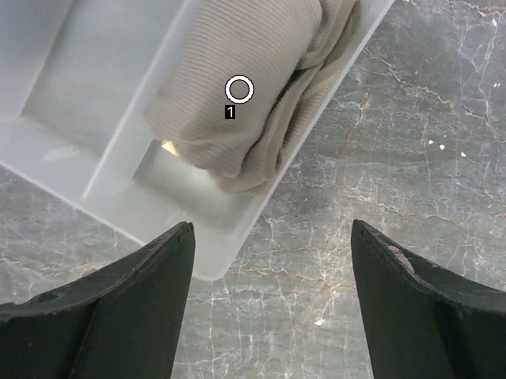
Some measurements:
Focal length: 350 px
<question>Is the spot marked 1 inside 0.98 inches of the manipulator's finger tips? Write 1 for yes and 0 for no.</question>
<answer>0</answer>
